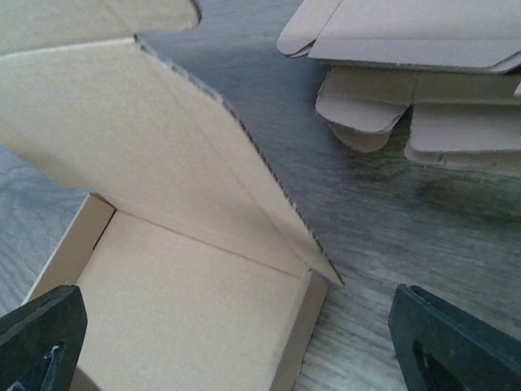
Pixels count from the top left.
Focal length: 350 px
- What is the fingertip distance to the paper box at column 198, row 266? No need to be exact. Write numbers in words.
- Fifteen centimetres.
